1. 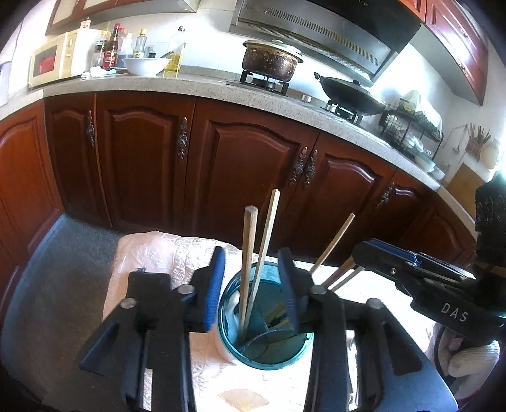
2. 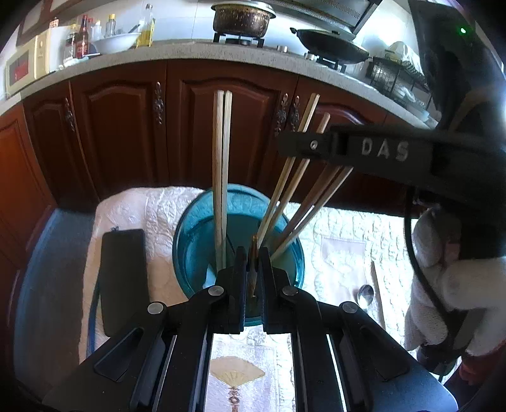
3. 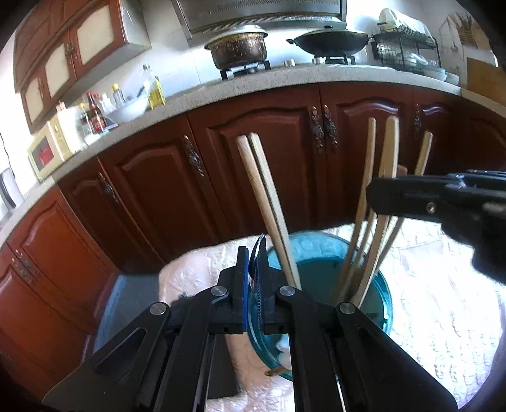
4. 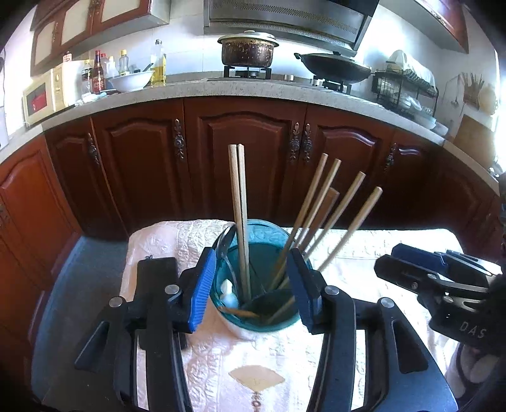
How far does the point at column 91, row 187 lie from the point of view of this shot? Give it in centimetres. 69.9
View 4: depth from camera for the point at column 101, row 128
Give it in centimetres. 54.6
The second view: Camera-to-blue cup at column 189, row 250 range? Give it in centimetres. 16.8
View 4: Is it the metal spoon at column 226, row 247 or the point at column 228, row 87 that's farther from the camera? point at column 228, row 87
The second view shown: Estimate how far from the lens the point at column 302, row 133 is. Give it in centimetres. 12.2
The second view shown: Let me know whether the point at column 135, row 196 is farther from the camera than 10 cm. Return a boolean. True
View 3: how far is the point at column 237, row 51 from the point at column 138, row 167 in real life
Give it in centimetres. 54.7
